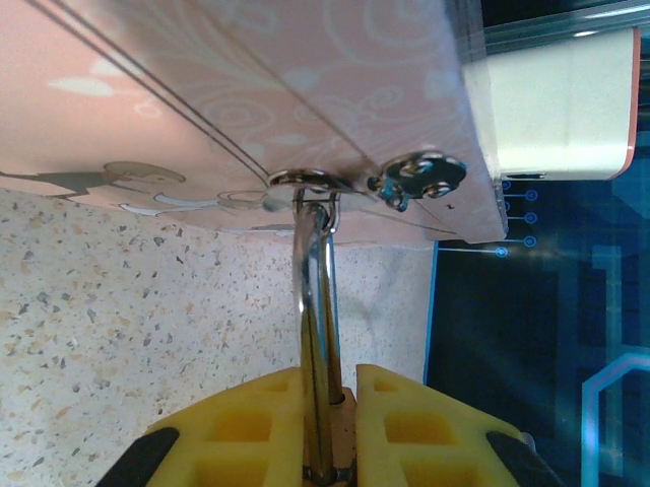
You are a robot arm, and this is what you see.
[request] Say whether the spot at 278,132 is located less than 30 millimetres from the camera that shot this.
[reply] no
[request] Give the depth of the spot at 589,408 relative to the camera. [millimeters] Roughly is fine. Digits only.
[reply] 524
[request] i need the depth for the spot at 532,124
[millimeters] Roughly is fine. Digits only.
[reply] 386
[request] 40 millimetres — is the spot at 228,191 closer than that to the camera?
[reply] no
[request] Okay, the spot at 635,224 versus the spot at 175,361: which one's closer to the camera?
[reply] spot at 175,361
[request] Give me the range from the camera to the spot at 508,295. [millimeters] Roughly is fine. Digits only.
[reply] 597
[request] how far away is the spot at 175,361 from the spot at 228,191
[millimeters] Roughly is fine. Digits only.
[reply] 92
